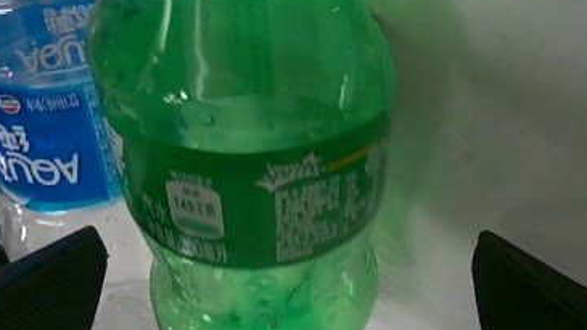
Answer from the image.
Quick one: is the blue label at (26, 90) leftward of the tool tip? yep
Quick one: lateral offset from the jaws to the green bottle? Answer in millimeters. Count left as positive. 6
I need the approach-axis distance from the fingertips to the blue label at (26, 90). Answer in millimeters. 22
